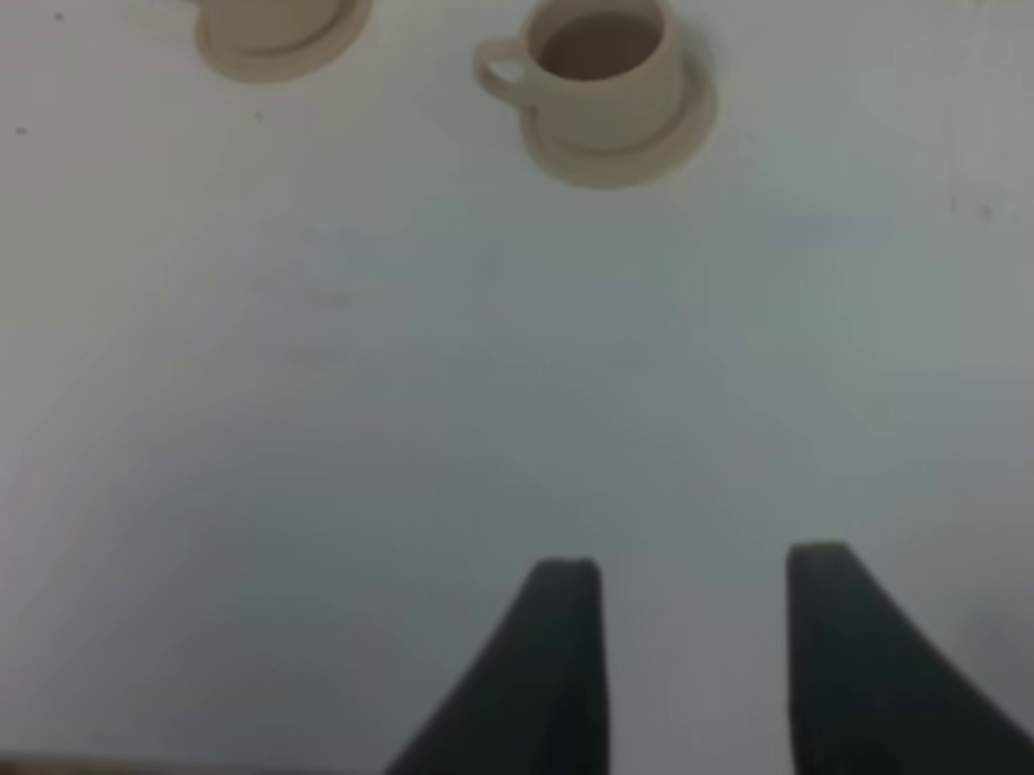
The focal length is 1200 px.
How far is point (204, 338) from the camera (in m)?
0.38
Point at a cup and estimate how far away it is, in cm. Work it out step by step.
Position in the image: (595, 60)
Opposite edges: (543, 0), (645, 141)
Apparent span = √((645 − 543)² + (141 − 0)²) = 174 px
Physical span ≈ 5.5 cm
Distance from the camera = focal length × physical span / apparent span = 1200 × 5.5 / 174 = 37.9 cm
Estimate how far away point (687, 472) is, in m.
0.33
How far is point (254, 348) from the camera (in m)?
0.37
